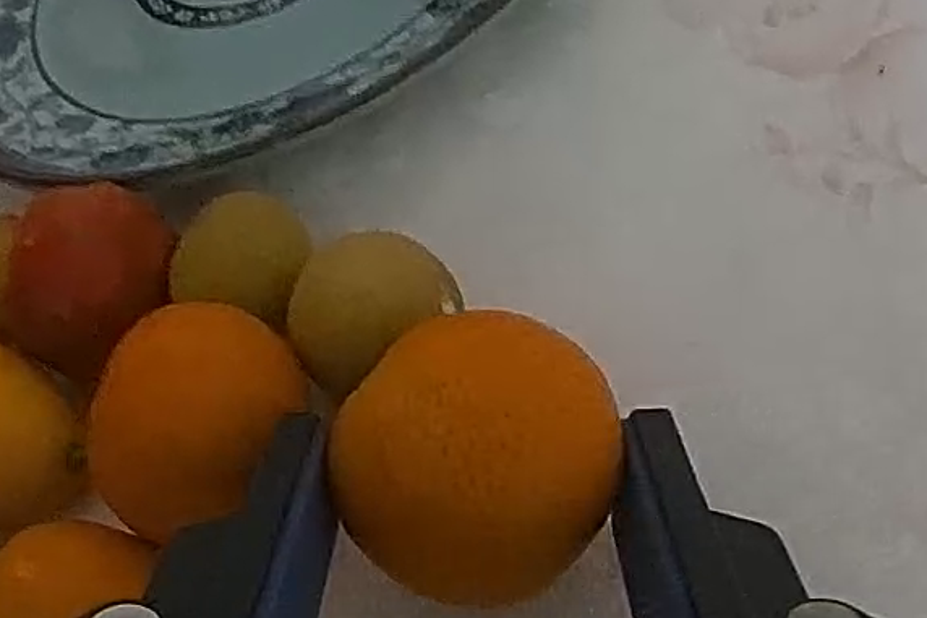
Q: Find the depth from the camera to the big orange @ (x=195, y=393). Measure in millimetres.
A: 124
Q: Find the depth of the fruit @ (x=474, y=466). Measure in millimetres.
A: 102
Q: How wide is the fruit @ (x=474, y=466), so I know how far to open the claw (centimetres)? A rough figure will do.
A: 3
